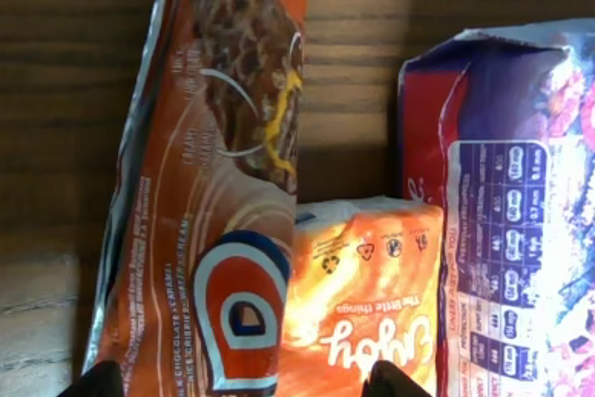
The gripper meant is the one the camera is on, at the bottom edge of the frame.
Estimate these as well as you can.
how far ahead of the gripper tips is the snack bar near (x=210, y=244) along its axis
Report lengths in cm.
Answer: 1.9 cm
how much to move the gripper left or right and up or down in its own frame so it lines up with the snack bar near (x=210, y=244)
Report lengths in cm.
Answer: left 0.6 cm; up 2.1 cm
